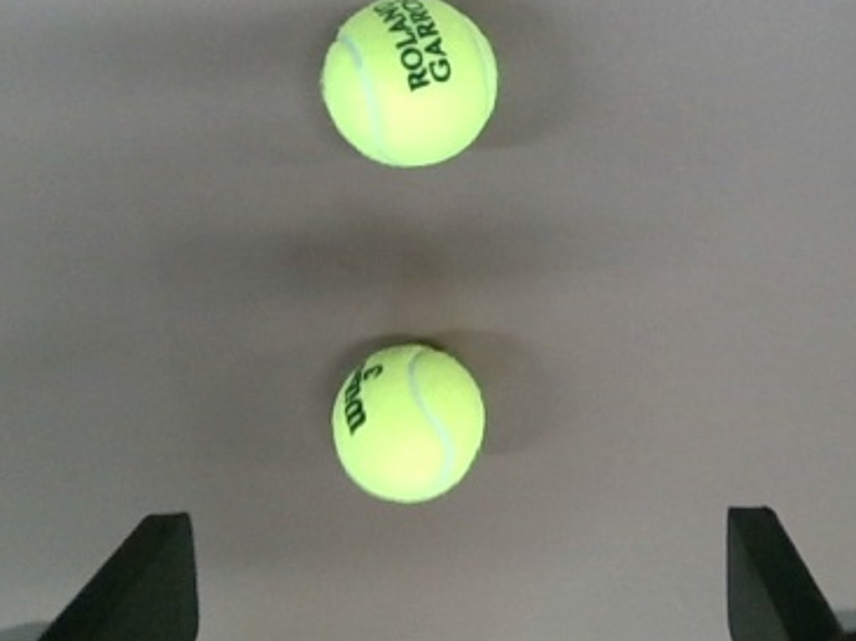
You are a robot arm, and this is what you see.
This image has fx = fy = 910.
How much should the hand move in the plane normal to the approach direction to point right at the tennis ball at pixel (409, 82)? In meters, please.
You'd move 0.03 meters left and 0.08 meters up.
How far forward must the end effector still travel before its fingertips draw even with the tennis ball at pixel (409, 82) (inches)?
Still 7 inches.
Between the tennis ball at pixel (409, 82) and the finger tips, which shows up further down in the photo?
In the photo, the finger tips appear further down.
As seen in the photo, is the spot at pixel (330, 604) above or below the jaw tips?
In the photo, the spot at pixel (330, 604) is below the jaw tips.
